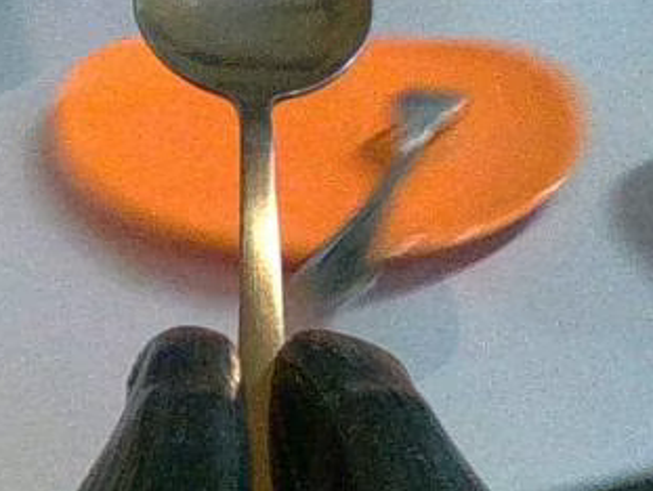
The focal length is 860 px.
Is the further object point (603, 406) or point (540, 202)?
point (540, 202)

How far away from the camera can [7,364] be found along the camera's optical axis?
24.5 cm

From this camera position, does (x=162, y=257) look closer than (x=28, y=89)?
Yes

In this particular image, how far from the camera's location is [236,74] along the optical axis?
140 millimetres

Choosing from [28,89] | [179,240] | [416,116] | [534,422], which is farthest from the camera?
[28,89]

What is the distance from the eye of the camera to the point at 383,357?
91 millimetres

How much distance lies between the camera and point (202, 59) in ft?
0.459

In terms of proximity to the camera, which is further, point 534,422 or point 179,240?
point 179,240

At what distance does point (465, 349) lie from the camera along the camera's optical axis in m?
0.261

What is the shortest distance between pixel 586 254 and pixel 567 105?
90 mm

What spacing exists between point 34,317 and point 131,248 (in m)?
0.047

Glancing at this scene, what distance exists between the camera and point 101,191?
308 mm

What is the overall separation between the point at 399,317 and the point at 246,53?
0.146 metres

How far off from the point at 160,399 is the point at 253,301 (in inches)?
1.35

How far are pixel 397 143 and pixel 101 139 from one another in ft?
0.391

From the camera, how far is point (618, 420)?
240 mm

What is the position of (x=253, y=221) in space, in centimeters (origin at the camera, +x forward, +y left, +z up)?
(12.2, 1.1, 0.3)

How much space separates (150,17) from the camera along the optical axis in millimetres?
141

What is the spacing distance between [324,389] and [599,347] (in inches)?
8.02

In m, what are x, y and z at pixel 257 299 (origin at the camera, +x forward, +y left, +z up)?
(0.108, 0.009, -0.007)

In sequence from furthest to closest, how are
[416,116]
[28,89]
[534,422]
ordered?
1. [28,89]
2. [416,116]
3. [534,422]

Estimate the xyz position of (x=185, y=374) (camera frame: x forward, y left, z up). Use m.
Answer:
(0.080, 0.013, -0.012)

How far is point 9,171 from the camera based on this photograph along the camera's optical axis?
0.351 meters
